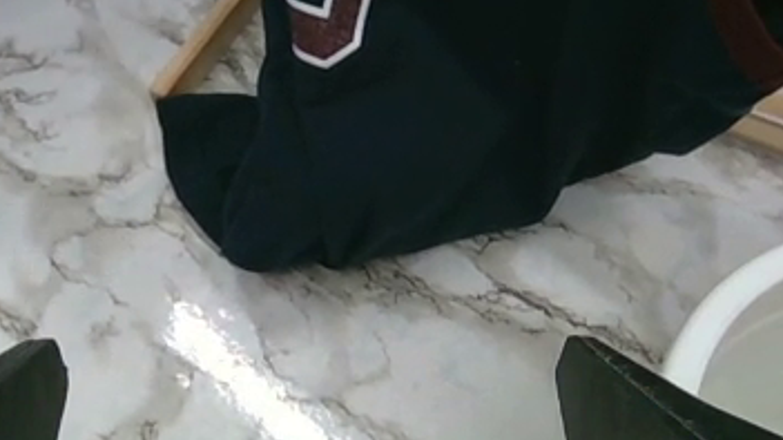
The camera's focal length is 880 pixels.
How far does the jersey at <494, 39> sit from the gripper fingertips (centimetres)? Answer: 28.0
